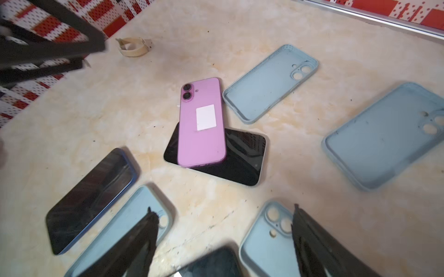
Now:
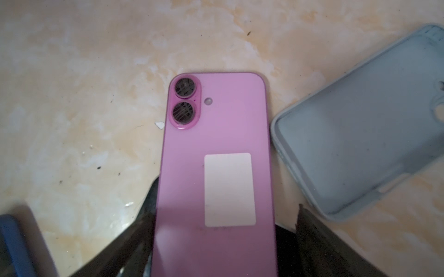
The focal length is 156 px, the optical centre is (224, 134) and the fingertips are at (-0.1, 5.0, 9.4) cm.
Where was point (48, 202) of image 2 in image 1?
[134, 143]
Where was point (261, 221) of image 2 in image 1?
[218, 124]
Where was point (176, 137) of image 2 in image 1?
[185, 105]
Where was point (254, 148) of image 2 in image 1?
[215, 102]
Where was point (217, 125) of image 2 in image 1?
[200, 98]
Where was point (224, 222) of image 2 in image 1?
[204, 127]
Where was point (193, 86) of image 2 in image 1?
[190, 86]
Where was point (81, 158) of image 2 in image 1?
[147, 124]
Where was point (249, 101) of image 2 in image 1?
[212, 87]
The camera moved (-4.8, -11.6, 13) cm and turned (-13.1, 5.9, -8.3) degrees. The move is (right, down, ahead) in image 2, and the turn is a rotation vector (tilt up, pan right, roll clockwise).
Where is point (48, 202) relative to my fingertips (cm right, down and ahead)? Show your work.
Match in image 1: (134, 143)
Lens distortion: small
Without the rotation = (134, 143) rotated by (13.1, -5.9, 8.3) degrees = (111, 91)
Shift in y = 91 - 202 = -111 px
Pixels from centre = 91 - 134 = -43 px
Depth = (focal length * move down - pixels from centre * move ahead) / shift = (156 * (-11.6) - (-43) * 13) / (-111) = (-1809.6 - (-559)) / (-111) = -1250.6 / (-111) = 11.3 cm
Right of the camera ≈ -12.9 cm
Down from the camera ≈ 4.6 cm
From the fingertips = (right, down, depth) - fingertips = (-12.9, 4.6, 11.3) - (-0.1, 5.0, 9.4) = (-12.8, -0.4, 1.9) cm
Between the fingers? no
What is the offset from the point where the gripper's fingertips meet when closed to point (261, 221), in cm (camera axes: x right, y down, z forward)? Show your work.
Match in image 1: (218, 124)
Lens distortion: small
Without the rotation = (218, 124) rotated by (13.1, -5.9, 8.3) degrees = (205, 85)
Shift in y = 85 - 221 = -136 px
Pixels from centre = 85 - 134 = -49 px
Depth = (focal length * move down - pixels from centre * move ahead) / shift = (156 * (-11.6) - (-49) * 13) / (-136) = (-1809.6 - (-637)) / (-136) = -1172.6 / (-136) = 8.6 cm
Right of the camera ≈ 2.0 cm
Down from the camera ≈ 4.5 cm
From the fingertips = (right, down, depth) - fingertips = (2.0, 4.5, 8.6) - (-0.1, 5.0, 9.4) = (2.1, -0.5, -0.8) cm
Between the fingers? maybe
